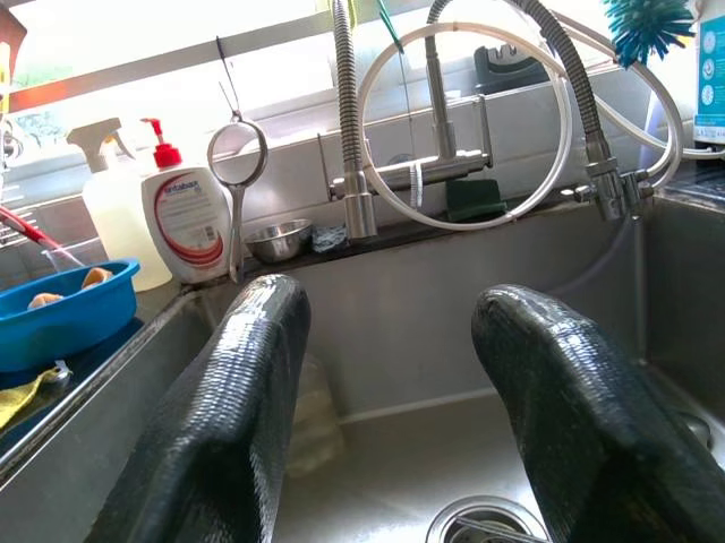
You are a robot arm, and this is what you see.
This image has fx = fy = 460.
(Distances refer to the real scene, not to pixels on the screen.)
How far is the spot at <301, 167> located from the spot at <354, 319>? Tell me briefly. Somewhere around 20 cm.
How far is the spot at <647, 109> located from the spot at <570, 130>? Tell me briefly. Somewhere around 9 cm.
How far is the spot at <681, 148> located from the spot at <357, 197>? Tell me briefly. Somewhere around 30 cm.
